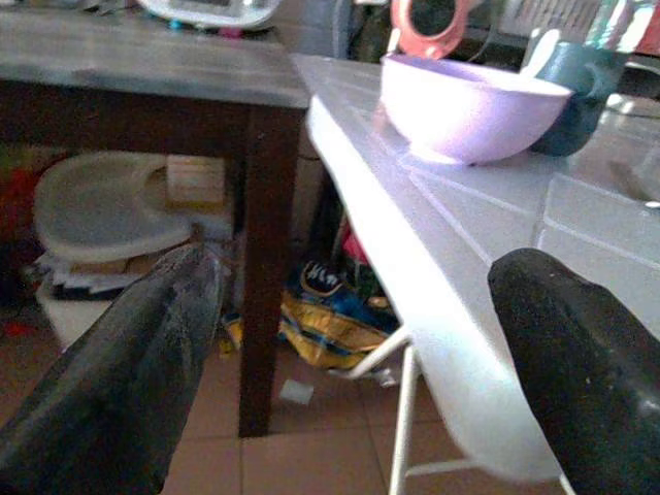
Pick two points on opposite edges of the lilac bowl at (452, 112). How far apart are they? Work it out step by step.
True size ≈ 12.4 cm
Edge pixels: (379, 98), (546, 130)
Size in the image = √((546 - 379)² + (130 - 98)²) = 170 px
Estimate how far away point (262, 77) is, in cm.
48.7
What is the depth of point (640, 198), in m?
0.317
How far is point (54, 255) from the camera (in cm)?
82.7
